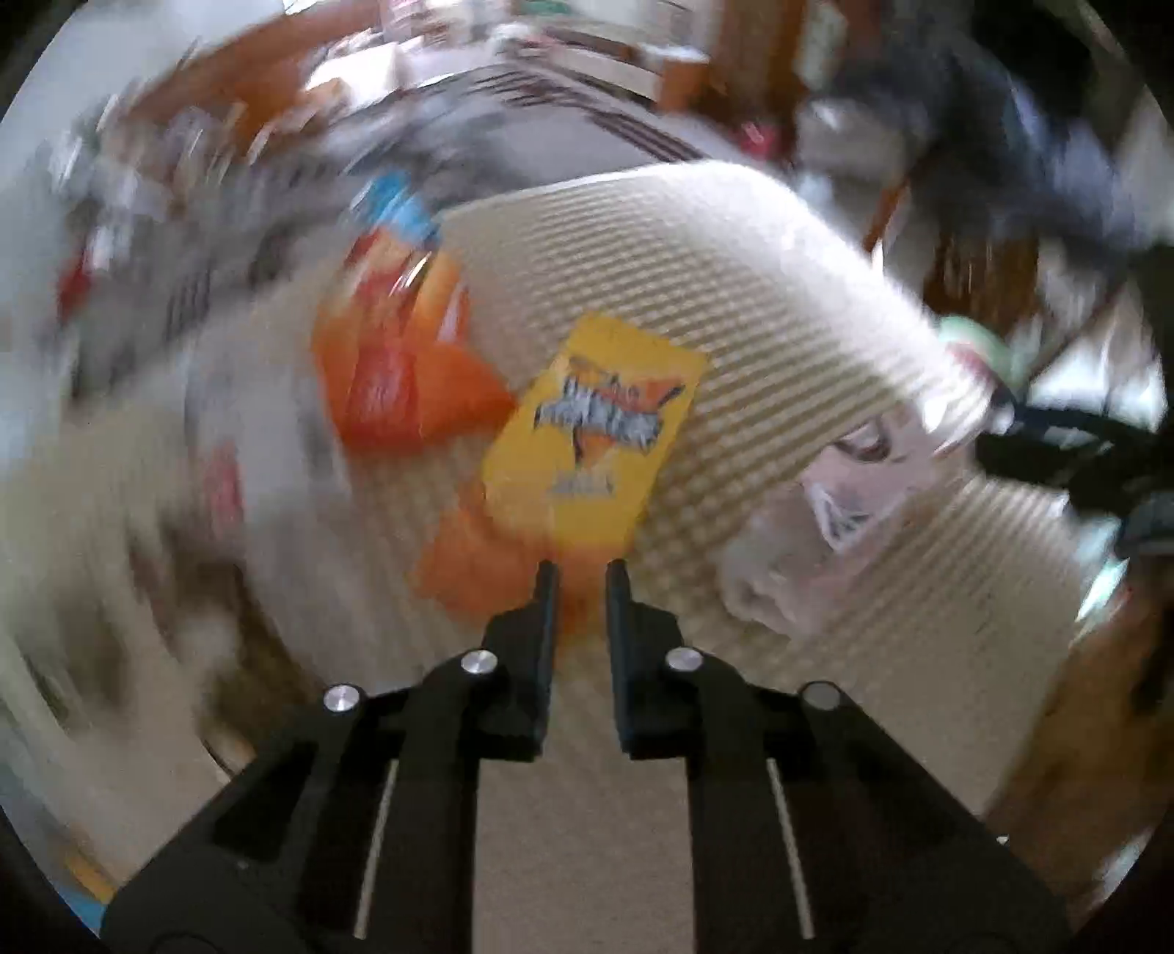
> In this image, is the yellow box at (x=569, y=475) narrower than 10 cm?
Yes.
